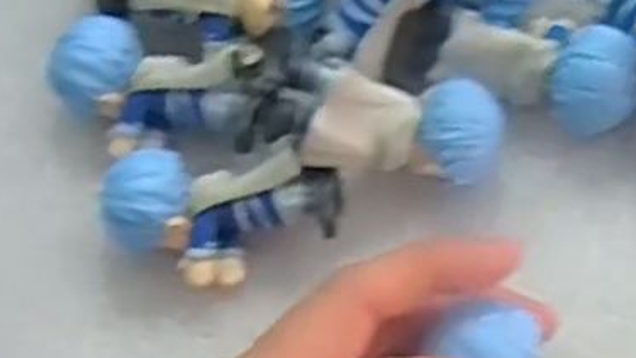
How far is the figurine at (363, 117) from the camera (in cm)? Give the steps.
Edges: (254, 109), (503, 138)
Real size ≈ 6.7 cm
Apparent size = sqrt((503 - 254)^2 + (138 - 109)^2) = 251 px
Focal length ≈ 1160 px
Depth = focal length * real size / apparent size = 1160 * 6.7 / 251 = 31.0 cm
